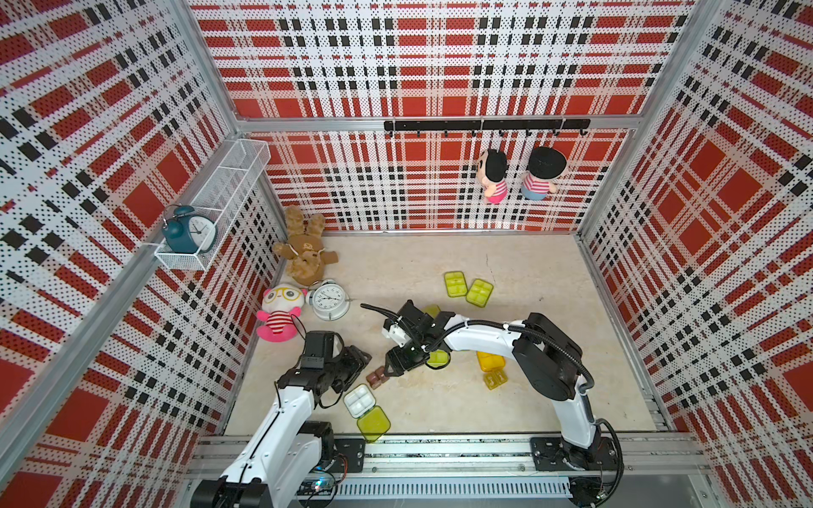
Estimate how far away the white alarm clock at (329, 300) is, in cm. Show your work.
Endpoints: (329, 280), (329, 321)
Actual size ~ 13.7 cm
Size in the image = 321 - 280 = 41 px
Focal length ~ 310 px
Distance = focal length * actual size / size in the image = 310 * 13.7 / 41 = 103.6 cm
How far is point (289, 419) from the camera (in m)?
0.52
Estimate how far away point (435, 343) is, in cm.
66.5
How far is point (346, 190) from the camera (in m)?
1.14
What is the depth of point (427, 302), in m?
1.02
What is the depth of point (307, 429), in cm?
65.9
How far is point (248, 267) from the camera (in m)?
1.00
